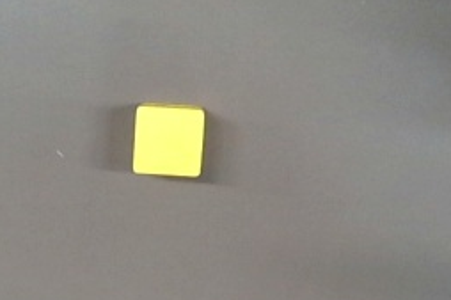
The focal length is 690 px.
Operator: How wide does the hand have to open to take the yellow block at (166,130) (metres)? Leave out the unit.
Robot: 0.05
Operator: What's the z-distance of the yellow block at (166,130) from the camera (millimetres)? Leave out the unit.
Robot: 502
